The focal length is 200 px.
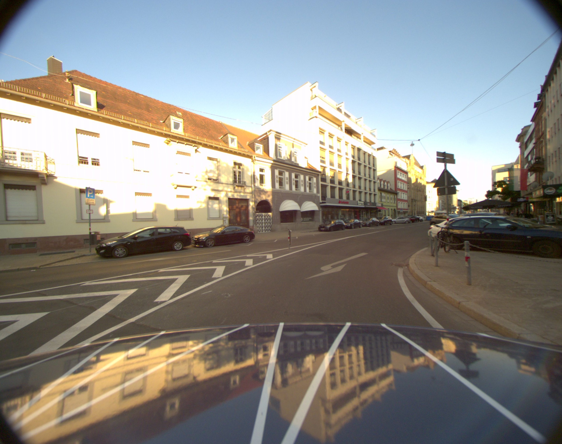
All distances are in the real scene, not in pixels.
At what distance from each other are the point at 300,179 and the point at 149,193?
17667 mm

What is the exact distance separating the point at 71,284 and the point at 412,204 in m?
80.0

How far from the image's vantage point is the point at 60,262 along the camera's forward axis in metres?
9.06

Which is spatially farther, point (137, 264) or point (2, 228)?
point (2, 228)

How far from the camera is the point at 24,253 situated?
1049 centimetres

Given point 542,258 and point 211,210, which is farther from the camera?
point 211,210

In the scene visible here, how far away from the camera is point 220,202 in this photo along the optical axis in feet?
60.5

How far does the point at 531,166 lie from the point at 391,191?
25194 millimetres

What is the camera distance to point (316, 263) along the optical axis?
7.62 meters

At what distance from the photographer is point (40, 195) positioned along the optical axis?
10863 mm

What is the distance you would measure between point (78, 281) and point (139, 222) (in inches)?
343

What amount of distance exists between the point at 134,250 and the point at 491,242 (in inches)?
618

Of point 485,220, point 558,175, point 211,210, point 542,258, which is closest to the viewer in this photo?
point 542,258

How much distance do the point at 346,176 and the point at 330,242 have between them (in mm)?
26533

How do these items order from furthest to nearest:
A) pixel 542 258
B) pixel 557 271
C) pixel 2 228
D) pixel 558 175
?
pixel 558 175 → pixel 2 228 → pixel 542 258 → pixel 557 271

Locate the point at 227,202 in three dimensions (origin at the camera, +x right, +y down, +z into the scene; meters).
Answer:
(-5.21, -2.05, 18.91)

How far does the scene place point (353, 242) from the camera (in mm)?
13695

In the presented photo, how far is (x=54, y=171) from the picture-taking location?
36.8 ft

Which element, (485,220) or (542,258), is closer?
(542,258)

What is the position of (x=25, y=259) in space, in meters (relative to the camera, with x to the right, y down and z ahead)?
(-12.65, 1.74, 9.73)

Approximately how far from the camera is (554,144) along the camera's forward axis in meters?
20.6

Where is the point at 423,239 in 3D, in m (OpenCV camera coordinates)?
(10.23, 1.06, 14.22)

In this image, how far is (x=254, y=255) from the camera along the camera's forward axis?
9907 mm
